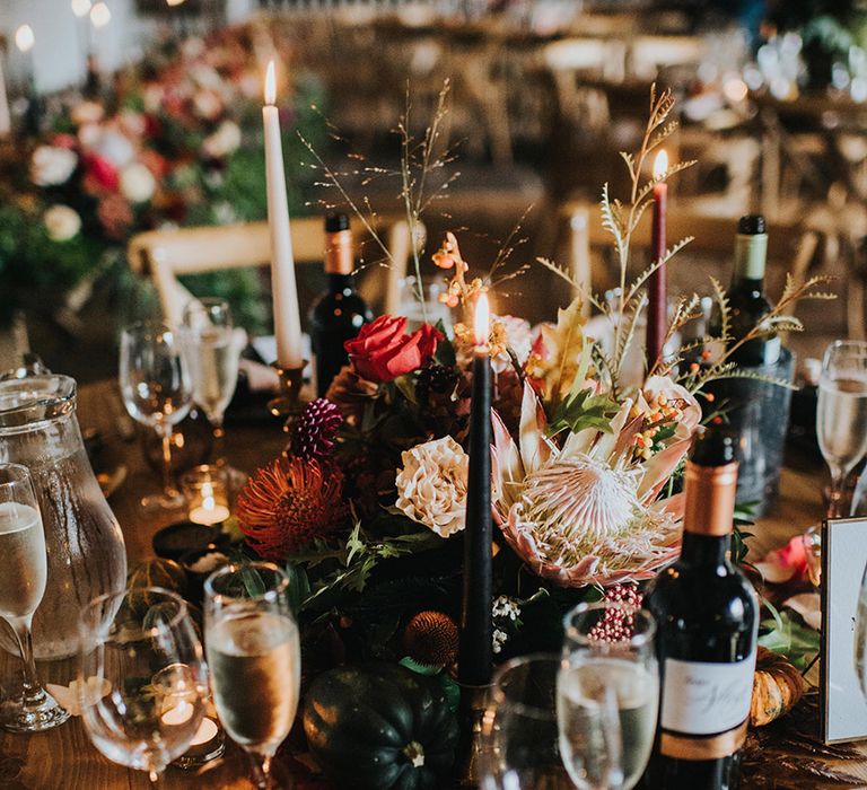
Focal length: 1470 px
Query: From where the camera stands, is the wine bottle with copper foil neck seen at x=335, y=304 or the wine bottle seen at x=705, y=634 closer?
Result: The wine bottle.
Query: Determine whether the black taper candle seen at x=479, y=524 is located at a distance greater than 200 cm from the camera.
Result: No.
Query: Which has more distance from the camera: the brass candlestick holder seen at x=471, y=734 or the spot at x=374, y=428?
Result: The spot at x=374, y=428.
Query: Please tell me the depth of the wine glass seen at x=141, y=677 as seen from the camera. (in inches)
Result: 40.4 in.
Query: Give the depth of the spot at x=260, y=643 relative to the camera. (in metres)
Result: 0.986 m.
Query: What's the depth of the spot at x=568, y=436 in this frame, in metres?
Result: 1.230 m.
